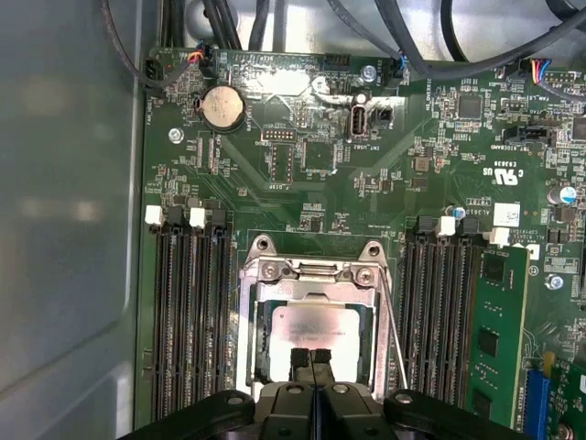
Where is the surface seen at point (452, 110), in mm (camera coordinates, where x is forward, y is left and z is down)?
(180, -81, -57)

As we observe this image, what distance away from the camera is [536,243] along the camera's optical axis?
182 millimetres

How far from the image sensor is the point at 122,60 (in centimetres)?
15.1

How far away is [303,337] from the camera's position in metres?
0.175

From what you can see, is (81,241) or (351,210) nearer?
(81,241)

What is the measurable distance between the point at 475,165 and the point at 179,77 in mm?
154

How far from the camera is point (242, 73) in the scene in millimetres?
180

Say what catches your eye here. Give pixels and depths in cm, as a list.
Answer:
- cpu cover [316, 271]: 17.8 cm
- green motherboard [366, 183]: 18.1 cm

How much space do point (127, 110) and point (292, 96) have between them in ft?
0.258

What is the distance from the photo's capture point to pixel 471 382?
0.175 metres

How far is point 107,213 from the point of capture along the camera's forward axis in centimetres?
15.7

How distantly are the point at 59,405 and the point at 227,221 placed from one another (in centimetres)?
9.8

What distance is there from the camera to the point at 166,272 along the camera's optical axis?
0.182 metres

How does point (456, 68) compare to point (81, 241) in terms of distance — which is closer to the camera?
point (81, 241)

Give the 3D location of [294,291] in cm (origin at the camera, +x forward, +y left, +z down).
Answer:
(17.7, -0.2, 3.3)

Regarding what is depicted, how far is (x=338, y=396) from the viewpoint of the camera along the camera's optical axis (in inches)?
4.27

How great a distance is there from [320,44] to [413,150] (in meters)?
0.076
